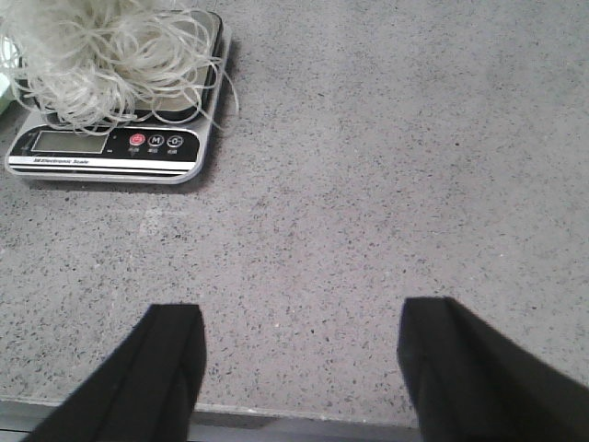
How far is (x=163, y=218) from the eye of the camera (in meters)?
0.33

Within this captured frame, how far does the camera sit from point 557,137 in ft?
1.24

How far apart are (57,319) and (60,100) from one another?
6.18 inches

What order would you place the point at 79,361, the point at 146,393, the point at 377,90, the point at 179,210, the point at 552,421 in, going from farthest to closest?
the point at 377,90 > the point at 179,210 > the point at 79,361 > the point at 146,393 > the point at 552,421

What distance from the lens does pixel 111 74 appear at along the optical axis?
0.34 m

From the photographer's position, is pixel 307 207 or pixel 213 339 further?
pixel 307 207

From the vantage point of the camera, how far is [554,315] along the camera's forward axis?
0.28 m

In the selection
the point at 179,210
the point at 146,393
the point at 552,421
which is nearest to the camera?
the point at 552,421

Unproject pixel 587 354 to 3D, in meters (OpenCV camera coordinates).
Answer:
(0.175, 0.086, 0.270)

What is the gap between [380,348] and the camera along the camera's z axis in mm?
273

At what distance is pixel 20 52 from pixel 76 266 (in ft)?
0.53

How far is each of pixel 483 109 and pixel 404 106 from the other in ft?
0.23

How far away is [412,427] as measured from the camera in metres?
0.25

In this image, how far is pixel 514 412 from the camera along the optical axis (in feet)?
0.23

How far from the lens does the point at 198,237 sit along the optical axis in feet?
1.05

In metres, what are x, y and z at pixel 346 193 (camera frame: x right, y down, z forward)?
(0.042, -0.013, 0.344)

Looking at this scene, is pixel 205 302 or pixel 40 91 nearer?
pixel 205 302

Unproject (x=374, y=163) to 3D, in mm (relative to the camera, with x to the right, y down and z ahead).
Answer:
(66, -38, 363)

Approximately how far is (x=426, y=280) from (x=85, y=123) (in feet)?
0.89

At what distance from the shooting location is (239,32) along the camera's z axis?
474 mm

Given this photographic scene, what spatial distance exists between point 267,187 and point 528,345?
203 millimetres

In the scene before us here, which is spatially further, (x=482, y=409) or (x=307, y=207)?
(x=307, y=207)

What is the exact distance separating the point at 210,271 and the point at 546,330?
214mm
